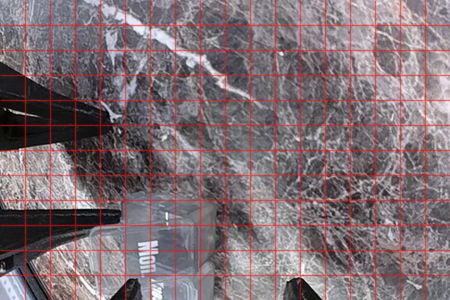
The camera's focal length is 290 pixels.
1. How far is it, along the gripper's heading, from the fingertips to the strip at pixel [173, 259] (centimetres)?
1.5
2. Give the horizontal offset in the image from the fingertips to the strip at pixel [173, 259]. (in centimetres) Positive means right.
-1.6
